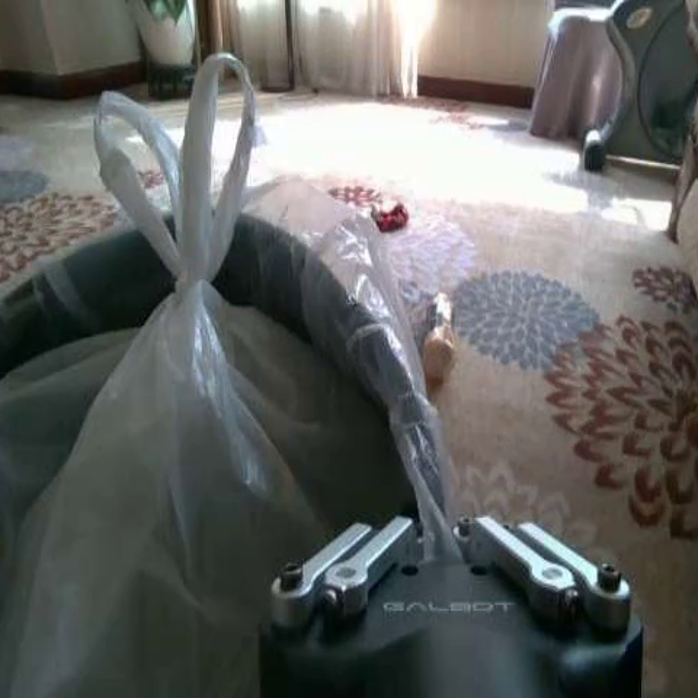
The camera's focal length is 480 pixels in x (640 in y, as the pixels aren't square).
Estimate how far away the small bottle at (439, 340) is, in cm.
94.5
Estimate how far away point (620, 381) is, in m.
0.942
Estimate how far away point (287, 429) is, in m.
0.180
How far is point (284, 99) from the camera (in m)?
2.759
